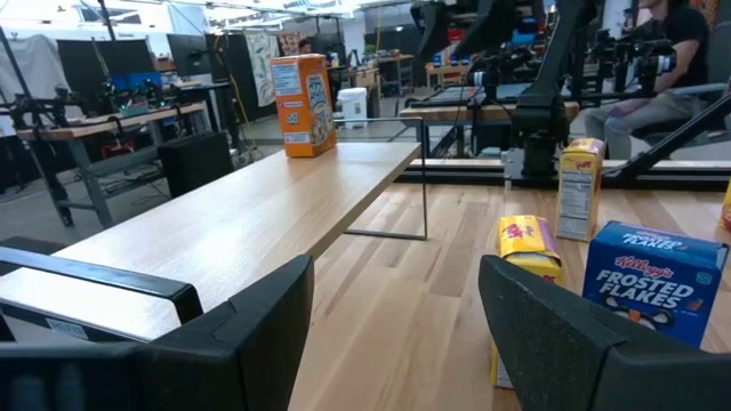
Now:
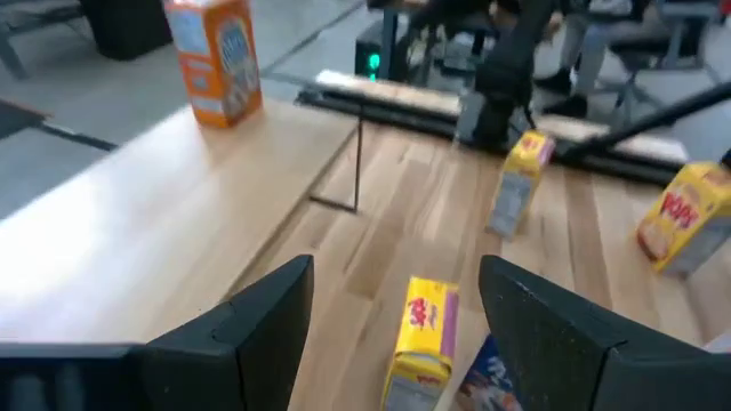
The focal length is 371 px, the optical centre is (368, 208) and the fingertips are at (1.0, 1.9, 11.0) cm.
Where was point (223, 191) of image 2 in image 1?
[301, 195]
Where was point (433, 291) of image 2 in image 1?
[523, 219]
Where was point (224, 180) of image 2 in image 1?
[303, 188]
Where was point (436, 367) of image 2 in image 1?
[543, 261]
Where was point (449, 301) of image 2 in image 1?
[541, 224]
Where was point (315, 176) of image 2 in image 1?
[385, 177]
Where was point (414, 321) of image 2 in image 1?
[512, 236]
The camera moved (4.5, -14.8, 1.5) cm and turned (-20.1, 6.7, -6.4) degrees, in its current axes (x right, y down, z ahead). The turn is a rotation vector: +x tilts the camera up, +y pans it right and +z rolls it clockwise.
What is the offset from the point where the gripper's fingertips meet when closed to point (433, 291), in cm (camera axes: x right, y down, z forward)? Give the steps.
In image 1: (523, 219)
Lens distortion: small
With the camera's turn undone = (523, 219) rotated by (20.1, -6.7, 6.4) degrees = (485, 102)
Shift in y = 102 - 291 = -189 px
Pixels from centre = 102 - 208 = -106 px
Depth = (focal length × move down - pixels from centre × move ahead) / shift = (371 × (-14.8) - (-106) × 1.5) / (-189) = (-5490.8 - (-159)) / (-189) = -5331.8 / (-189) = 28.2 cm
Right of the camera = (x - centre x) × depth / focal length = (433 - 368) × 28.2 / 371 = 4.9 cm
Down from the camera = (y - centre y) × depth / focal length = (291 - 208) × 28.2 / 371 = 6.3 cm
From the fingertips = (right, down, depth) - fingertips = (4.9, 6.3, 28.2) - (1.0, 1.9, 11.0) = (3.9, 4.4, 17.2) cm
Between the fingers? no
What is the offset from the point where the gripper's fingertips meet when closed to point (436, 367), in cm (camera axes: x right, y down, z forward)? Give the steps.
In image 1: (543, 261)
Lens distortion: small
With the camera's turn undone = (543, 261) rotated by (20.1, -6.7, 6.4) degrees = (493, 146)
Shift in y = 146 - 367 = -221 px
Pixels from centre = 146 - 208 = -62 px
Depth = (focal length × move down - pixels from centre × move ahead) / shift = (371 × (-14.8) - (-62) × 1.5) / (-221) = (-5490.8 - (-93)) / (-221) = -5397.8 / (-221) = 24.4 cm
Right of the camera = (x - centre x) × depth / focal length = (436 - 368) × 24.4 / 371 = 4.5 cm
Down from the camera = (y - centre y) × depth / focal length = (367 - 208) × 24.4 / 371 = 10.5 cm
From the fingertips = (right, down, depth) - fingertips = (4.5, 10.5, 24.4) - (1.0, 1.9, 11.0) = (3.5, 8.6, 13.4) cm
Between the fingers? no
